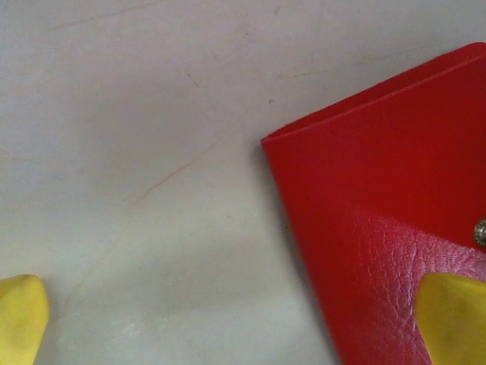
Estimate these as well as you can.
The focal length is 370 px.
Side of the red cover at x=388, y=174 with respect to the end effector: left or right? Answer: That's right.
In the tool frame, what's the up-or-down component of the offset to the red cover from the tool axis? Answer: A correction of 0.022 m up.
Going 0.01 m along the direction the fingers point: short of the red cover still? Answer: Yes
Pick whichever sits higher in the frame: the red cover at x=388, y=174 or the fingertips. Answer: The red cover at x=388, y=174 is higher in the frame.
